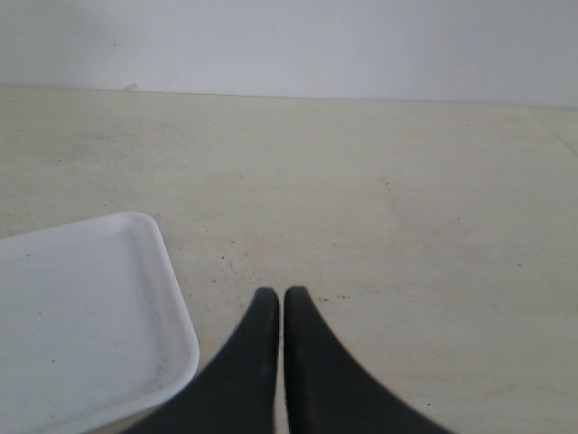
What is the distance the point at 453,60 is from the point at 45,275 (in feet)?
1.903

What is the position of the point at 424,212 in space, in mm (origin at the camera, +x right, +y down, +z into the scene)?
(140, 16, 454)

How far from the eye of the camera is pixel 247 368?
0.254ft

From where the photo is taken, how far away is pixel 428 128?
2.013 feet

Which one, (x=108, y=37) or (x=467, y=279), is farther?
(x=108, y=37)

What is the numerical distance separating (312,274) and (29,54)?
21.25 inches

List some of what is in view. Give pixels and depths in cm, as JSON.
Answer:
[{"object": "tray", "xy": [89, 306], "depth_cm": 34.0}]

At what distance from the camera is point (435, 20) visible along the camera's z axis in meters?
0.609

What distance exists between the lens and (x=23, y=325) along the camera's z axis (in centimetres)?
32.3

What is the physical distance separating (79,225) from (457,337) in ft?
1.084

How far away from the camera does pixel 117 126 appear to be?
0.583m

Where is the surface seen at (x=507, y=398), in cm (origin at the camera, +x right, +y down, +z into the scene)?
(14.3, 13.1, 29.3)

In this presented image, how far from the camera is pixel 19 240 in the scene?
0.388 m

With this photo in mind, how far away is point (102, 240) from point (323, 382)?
1.211ft

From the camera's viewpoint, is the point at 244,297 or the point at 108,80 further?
the point at 108,80

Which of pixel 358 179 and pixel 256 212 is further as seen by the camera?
pixel 358 179

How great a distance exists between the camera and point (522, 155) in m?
0.563

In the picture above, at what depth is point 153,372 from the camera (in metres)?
0.298
